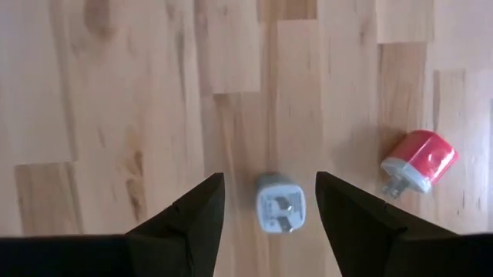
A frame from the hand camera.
Quick one, camera's view: which side of the red plug block at [417, 160] is closer to the gripper, left or right?
left
Which horizontal direction in the image must a gripper holding the red plug block at [417, 160] go to deliver it to the small teal-grey plug block at [280, 201], left or right?
left
